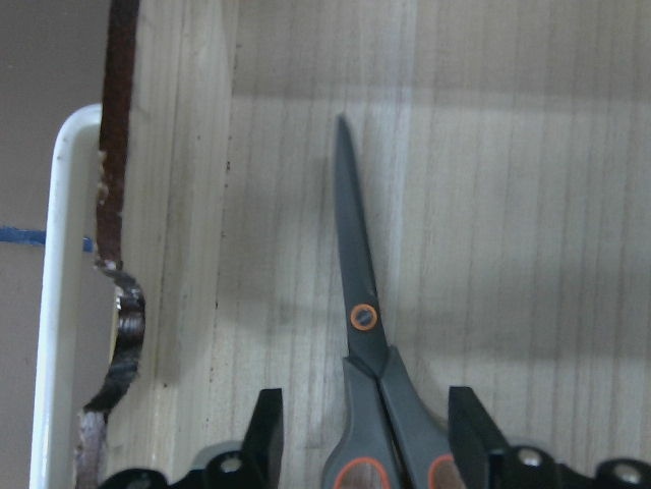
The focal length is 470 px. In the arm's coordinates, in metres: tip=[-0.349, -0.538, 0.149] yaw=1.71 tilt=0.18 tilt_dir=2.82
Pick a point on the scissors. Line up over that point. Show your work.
Scissors: at (392, 433)
Spot straight below the gripper: (352, 388)
Error right in the image ≈ 0.017 m
Error up in the image ≈ -0.018 m
Image right, in the arm's axes = (cos(yaw), sin(yaw)) = (cos(1.71), sin(1.71)) = (-0.139, 0.990)
Image up, in the arm's axes = (-sin(yaw), cos(yaw)) = (-0.990, -0.139)
Move = error right × image right + error up × image up = 0.017 × (-0.139, 0.990) + (-0.018) × (-0.990, -0.139) = (0.015, 0.019) m
Goal = tip + move = (-0.349, -0.538) + (0.015, 0.019) = (-0.334, -0.519) m
Distance to move = √(0.015² + 0.019²) = 0.024 m
Lined up to begin with (within 0.02 m)? 0.024 ≥ 0.02, so no
